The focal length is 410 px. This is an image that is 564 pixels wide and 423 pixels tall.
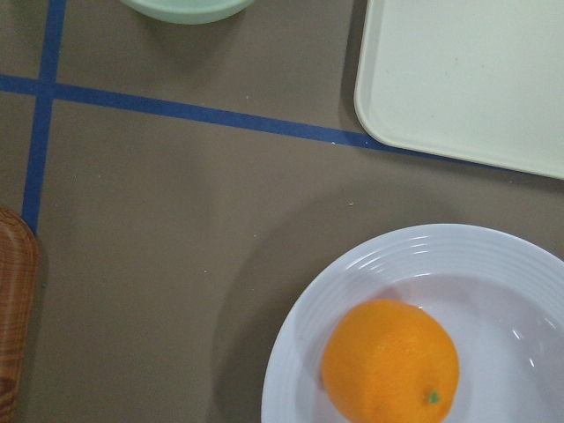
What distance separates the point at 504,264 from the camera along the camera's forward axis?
0.879 feet

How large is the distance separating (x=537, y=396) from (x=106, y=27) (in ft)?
1.29

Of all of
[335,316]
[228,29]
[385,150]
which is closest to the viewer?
[335,316]

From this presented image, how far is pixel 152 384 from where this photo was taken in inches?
10.71

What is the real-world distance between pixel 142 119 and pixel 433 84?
210 mm

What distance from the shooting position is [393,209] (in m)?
0.30

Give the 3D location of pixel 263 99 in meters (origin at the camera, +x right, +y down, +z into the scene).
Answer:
(-0.013, -0.079, 0.284)

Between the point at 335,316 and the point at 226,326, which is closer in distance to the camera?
the point at 335,316

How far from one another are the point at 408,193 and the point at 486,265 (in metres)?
0.07

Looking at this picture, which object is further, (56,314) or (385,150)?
(385,150)

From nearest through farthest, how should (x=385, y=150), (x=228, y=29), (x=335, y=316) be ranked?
1. (x=335, y=316)
2. (x=228, y=29)
3. (x=385, y=150)

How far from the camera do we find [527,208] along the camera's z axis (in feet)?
1.06

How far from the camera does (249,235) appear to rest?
283mm

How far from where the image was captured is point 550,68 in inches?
12.67

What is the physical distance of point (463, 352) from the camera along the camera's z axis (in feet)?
0.95

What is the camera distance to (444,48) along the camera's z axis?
1.001 feet

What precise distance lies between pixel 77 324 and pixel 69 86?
0.15 m

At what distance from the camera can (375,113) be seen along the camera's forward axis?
11.50 inches

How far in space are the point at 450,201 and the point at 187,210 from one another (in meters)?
0.20

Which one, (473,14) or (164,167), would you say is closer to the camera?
(164,167)

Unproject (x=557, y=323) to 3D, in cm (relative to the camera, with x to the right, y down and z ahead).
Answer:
(19.2, 7.7, 28.3)

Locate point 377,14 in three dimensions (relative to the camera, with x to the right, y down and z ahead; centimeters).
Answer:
(6.8, -14.1, 29.0)

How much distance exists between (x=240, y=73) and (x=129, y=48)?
0.07 meters
